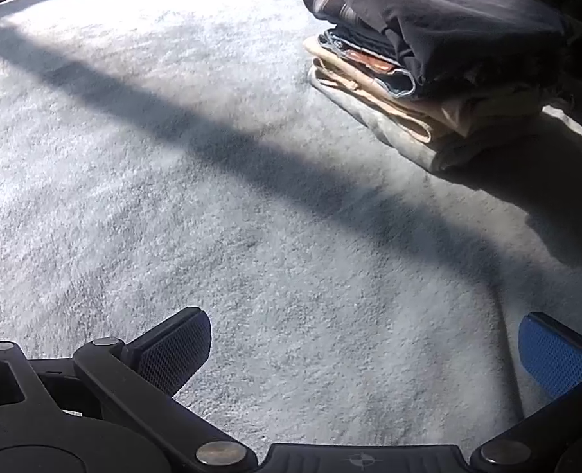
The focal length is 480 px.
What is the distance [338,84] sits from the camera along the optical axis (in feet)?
1.747

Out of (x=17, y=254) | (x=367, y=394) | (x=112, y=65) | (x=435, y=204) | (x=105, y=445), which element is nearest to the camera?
(x=105, y=445)

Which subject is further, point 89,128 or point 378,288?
point 89,128

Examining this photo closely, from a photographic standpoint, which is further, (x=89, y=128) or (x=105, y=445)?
(x=89, y=128)

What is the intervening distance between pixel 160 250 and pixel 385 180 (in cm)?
22.1

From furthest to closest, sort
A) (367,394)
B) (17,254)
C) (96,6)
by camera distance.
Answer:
1. (96,6)
2. (17,254)
3. (367,394)

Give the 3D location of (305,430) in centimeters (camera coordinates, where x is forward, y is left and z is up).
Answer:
(28.4, -0.6, -12.2)

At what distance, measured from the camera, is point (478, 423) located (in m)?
0.289

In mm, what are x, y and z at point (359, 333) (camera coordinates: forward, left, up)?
(339, -48, -70)

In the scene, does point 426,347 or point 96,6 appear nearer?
point 426,347

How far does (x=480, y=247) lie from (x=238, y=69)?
381 mm

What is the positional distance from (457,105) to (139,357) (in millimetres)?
404

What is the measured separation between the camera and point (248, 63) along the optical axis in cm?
61.0

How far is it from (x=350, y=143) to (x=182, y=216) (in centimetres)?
19.6

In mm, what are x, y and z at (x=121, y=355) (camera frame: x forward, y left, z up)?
(104, 40, -27)

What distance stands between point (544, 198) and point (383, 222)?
197 mm

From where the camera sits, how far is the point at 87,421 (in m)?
0.070

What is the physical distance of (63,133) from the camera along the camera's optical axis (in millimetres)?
475

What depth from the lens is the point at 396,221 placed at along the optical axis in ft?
1.363

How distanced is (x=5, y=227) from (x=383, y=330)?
0.333 m

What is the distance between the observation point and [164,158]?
1.487ft

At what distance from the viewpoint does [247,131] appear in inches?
19.46

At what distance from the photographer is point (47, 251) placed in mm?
362
